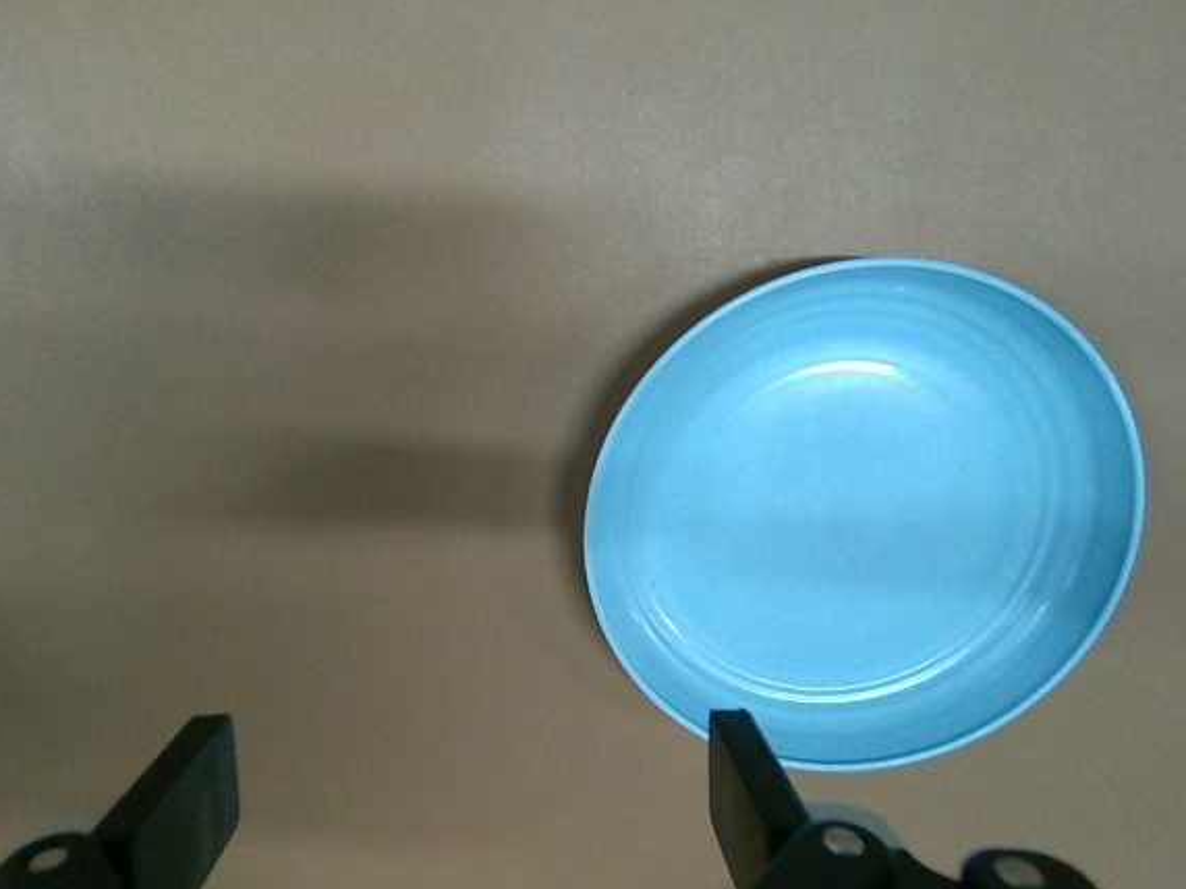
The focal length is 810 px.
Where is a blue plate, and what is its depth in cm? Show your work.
Position in the image: (865, 504)
Edges: (587, 513), (1141, 513)
Size in the image = 1141 - 587 = 554 px
Physical size ≈ 19.5 cm
Depth = focal length * physical size / size in the image = 810 * 19.5 / 554 = 28.5 cm
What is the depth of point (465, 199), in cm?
28.7
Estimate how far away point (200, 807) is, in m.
0.13
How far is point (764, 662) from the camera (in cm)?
32.3
